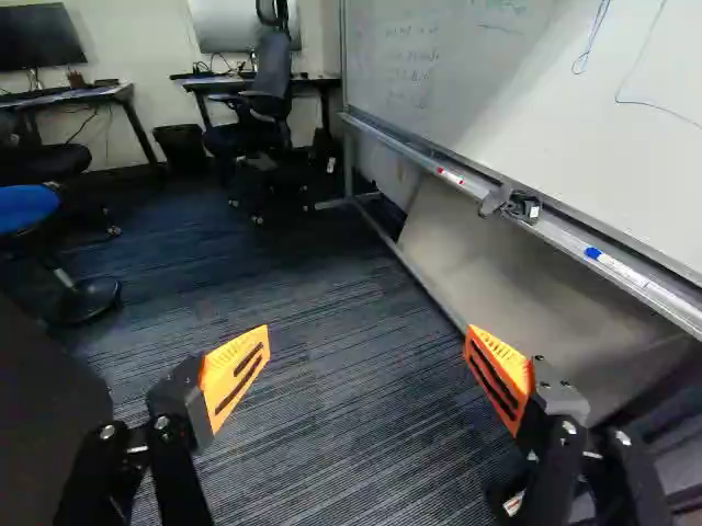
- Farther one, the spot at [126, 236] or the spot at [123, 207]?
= spot at [123, 207]
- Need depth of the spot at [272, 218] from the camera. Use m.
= 1.91
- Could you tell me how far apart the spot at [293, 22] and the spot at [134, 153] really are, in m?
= 1.86
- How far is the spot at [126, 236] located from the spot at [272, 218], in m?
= 0.94
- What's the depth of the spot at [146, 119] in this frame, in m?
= 2.27
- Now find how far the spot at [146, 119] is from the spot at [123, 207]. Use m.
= 0.90
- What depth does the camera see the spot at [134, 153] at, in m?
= 2.39
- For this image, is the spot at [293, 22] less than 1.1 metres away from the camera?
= No
